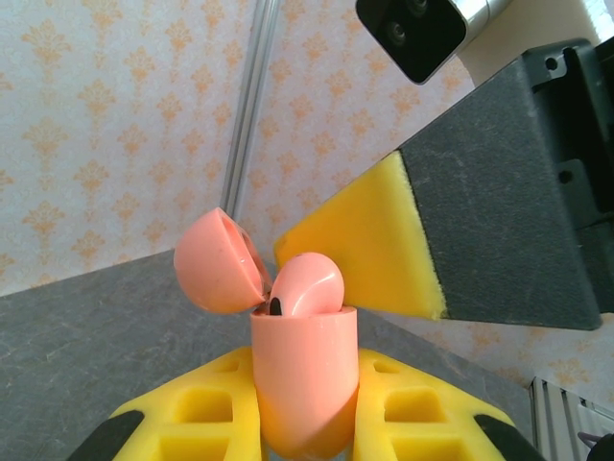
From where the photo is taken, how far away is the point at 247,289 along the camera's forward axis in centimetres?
7.5

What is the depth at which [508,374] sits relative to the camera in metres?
0.692

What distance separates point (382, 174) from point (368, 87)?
713 millimetres

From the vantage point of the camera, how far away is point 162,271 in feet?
2.305

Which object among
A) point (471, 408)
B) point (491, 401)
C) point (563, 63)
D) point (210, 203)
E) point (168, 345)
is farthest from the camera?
point (210, 203)

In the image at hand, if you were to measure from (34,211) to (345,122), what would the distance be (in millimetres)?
563

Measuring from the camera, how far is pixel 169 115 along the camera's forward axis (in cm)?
70.2

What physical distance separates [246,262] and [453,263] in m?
0.042

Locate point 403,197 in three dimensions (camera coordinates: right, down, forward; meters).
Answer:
(0.021, -0.007, 0.077)

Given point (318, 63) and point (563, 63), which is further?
point (318, 63)

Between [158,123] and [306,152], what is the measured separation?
0.303 meters

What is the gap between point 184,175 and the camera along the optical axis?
0.790 m

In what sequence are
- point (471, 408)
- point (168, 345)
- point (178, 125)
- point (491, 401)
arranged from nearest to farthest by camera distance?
point (471, 408)
point (168, 345)
point (491, 401)
point (178, 125)

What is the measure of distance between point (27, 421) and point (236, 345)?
0.840 ft

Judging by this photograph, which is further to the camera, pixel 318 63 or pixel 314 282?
pixel 318 63

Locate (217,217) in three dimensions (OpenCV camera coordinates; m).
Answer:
(-0.018, -0.003, 0.078)

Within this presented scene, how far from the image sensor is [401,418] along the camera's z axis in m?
0.070

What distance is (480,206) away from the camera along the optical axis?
0.076 metres

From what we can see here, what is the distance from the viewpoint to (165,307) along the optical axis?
1.963 ft

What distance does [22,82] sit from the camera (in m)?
0.486

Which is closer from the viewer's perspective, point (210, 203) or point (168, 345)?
point (168, 345)

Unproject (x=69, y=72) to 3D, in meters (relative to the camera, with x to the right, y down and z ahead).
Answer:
(-0.329, -0.224, 0.529)

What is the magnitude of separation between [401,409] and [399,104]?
0.713 metres
